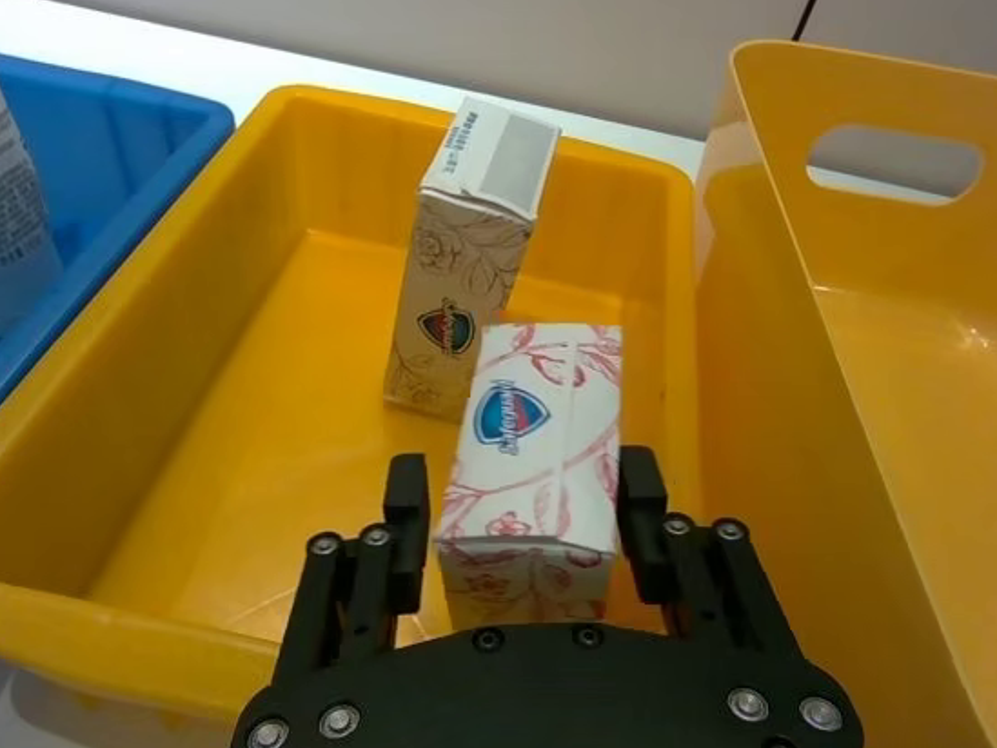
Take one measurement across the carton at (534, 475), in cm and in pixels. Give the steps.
Real span ≈ 3.4 cm
Opposite edges: (453, 473), (616, 478)
Apparent span = sqrt((616 - 453)^2 + (478 - 473)^2) = 163 px
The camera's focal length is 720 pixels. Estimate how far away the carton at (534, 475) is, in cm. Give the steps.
Distance from the camera = focal length * real span / apparent span = 720 * 3.4 / 163 = 15.0 cm
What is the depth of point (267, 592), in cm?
22.6
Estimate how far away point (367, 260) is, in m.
0.330
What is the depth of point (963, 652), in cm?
24.8
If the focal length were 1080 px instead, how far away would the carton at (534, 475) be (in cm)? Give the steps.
Distance from the camera = focal length * real span / apparent span = 1080 * 3.4 / 163 = 22.5 cm
